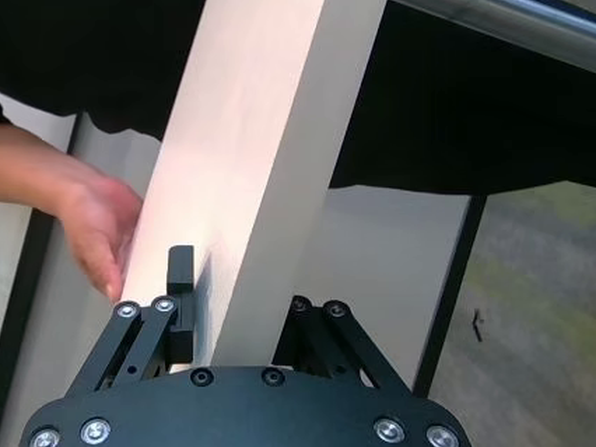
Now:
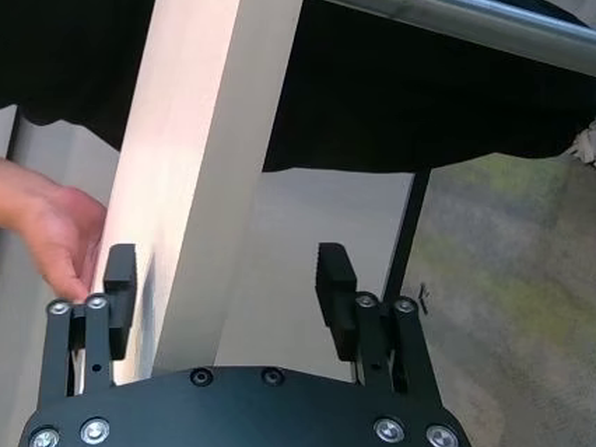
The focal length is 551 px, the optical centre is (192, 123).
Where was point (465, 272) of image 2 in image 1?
[524, 301]
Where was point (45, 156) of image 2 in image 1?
[102, 162]
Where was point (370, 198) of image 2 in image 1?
[423, 219]
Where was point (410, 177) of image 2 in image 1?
[466, 199]
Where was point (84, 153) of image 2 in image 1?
[140, 161]
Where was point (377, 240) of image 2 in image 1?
[429, 262]
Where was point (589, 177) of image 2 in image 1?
out of view
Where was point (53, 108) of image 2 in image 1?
[128, 119]
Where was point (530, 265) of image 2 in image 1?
out of view
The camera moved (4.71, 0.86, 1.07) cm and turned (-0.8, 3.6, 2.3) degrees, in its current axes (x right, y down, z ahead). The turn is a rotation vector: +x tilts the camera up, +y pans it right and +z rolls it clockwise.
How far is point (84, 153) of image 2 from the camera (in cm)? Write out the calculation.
Same point in image 1: (140, 161)
Lens distortion: small
Corrected for the turn = (140, 161) rotated by (0.8, -3.6, -2.3) degrees = (106, 156)
Disparity in x = 106 - 84 = 22 px
Pixels from centre = 106 - 192 = -86 px
Depth = (focal length * move right - pixels from centre * move ahead) / disparity = (551 * 4.71 - (-86) * 1.07) / 22 = (2595.21 - (-92.02)) / 22 = 2687.23 / 22 = 122.1 cm
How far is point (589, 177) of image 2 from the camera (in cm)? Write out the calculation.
Same point in image 1: out of view, so can't triangulate
Depth: about 92.7 cm
